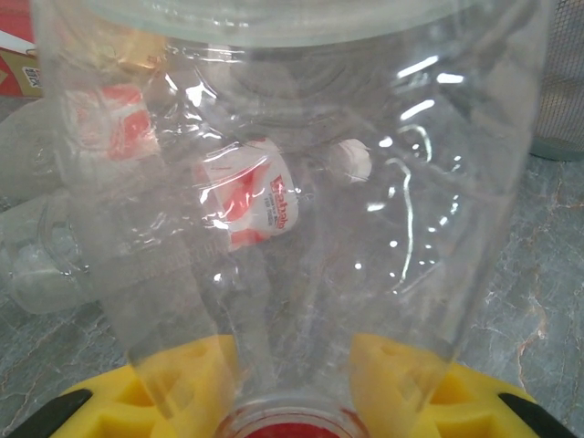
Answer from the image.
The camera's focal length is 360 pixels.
Input: Checking: how far is the point at (43,127) from my camera right now?
Output: 20.0 cm
Input: Checking: how far is the point at (458,249) from my camera right now?
Output: 29.2 cm
Input: Checking: how far is the point at (83,377) from my camera right now?
Output: 20.2 cm
Input: Checking: how far is the point at (503,140) from my camera right now?
Output: 35.1 cm
Input: Checking: how far is the point at (422,310) from my camera right now?
Output: 26.3 cm
Input: Checking: how far is the point at (522,329) from my camera right now?
Output: 27.3 cm
